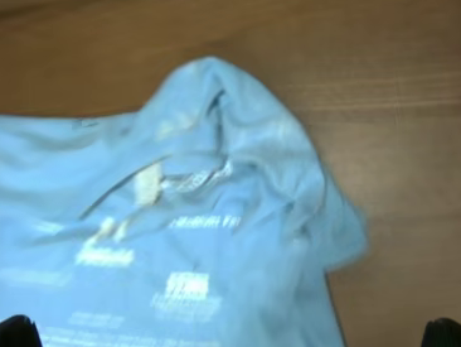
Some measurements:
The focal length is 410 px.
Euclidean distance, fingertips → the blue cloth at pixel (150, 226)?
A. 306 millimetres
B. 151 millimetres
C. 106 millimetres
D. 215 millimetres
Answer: A
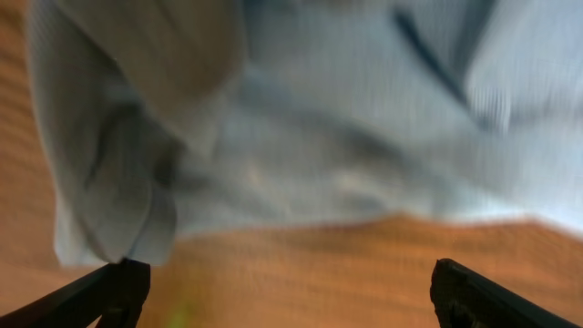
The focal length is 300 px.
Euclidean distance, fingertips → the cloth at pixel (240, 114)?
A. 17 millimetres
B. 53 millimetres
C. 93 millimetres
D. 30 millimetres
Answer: B
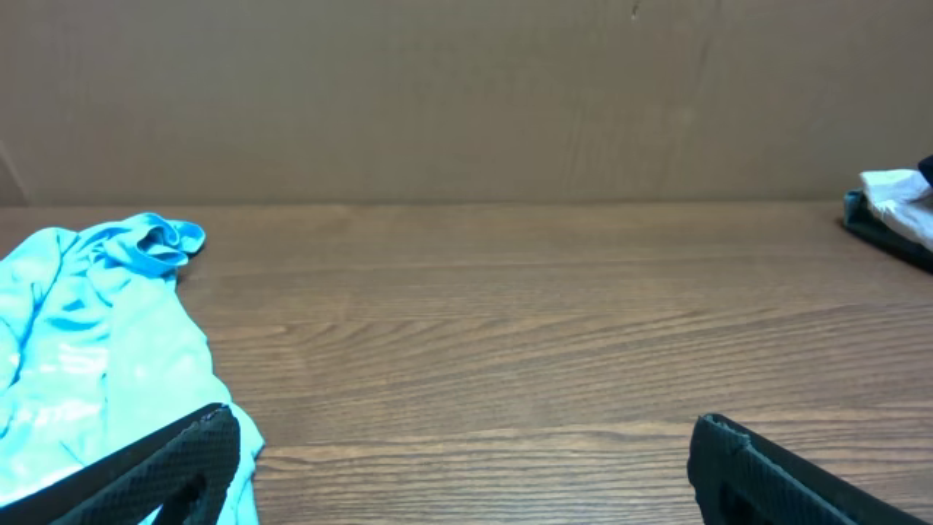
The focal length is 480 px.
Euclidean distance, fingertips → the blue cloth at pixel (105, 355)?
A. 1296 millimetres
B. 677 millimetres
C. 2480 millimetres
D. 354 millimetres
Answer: D
